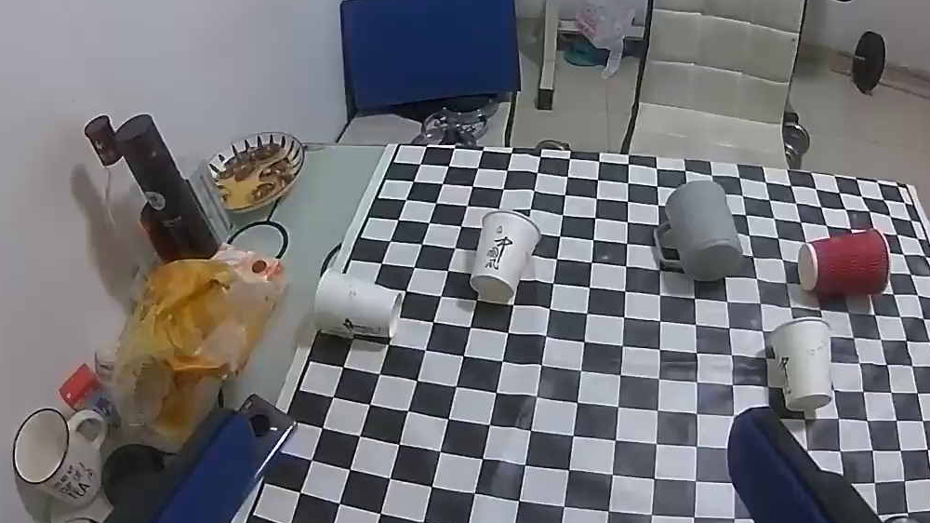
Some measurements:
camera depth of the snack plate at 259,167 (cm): 82.7
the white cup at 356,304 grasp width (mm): 92
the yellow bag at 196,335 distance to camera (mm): 449
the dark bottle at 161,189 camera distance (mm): 567
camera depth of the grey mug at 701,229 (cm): 63.3
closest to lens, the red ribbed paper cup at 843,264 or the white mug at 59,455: white mug
